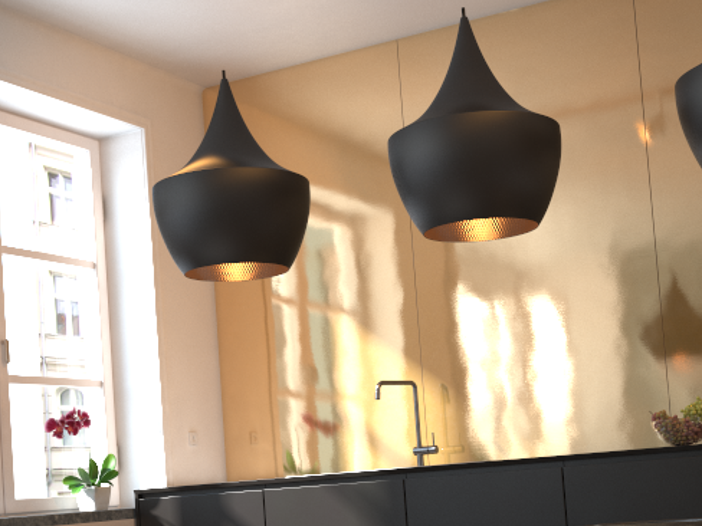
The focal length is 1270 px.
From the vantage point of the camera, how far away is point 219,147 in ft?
10.9

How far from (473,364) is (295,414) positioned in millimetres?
916

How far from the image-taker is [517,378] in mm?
5269

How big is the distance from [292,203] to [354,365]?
2.48m

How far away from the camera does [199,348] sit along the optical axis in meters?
5.91

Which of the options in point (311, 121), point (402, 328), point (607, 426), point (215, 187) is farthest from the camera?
point (311, 121)

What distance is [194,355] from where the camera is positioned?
5.87m

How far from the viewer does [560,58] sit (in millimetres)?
5353

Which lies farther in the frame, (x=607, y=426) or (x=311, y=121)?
(x=311, y=121)

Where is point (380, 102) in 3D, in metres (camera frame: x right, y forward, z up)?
(0.13, 5.76, 0.71)

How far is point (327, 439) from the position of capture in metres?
5.69

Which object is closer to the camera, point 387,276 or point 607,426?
point 607,426

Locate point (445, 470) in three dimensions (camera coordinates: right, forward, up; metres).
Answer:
(0.35, 4.64, -0.77)

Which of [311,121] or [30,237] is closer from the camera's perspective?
[311,121]

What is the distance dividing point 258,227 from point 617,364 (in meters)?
2.32

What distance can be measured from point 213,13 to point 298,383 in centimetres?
165

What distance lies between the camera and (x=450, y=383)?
17.8ft

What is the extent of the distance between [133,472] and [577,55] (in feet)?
8.58

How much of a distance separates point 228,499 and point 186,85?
2096 mm

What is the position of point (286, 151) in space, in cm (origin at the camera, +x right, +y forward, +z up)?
(-29, 597, 51)

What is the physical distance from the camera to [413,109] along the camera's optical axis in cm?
567

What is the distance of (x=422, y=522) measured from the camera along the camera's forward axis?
4.63 meters

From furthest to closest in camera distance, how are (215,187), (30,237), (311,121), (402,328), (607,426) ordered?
(30,237), (311,121), (402,328), (607,426), (215,187)
